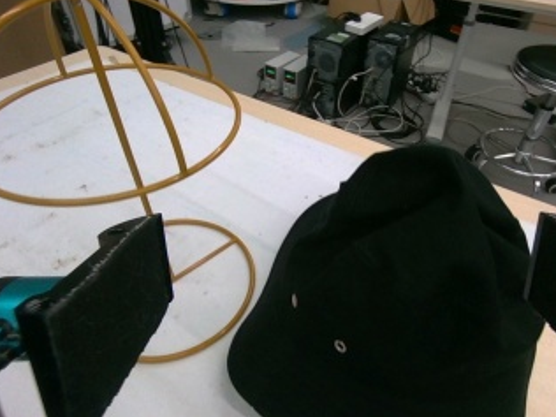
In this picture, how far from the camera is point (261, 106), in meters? 0.652
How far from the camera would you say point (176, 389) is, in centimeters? 30.2
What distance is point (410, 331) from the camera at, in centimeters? 20.9
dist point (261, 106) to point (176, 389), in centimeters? 47.3
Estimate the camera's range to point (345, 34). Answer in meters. 1.632
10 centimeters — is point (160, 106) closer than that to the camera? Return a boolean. false
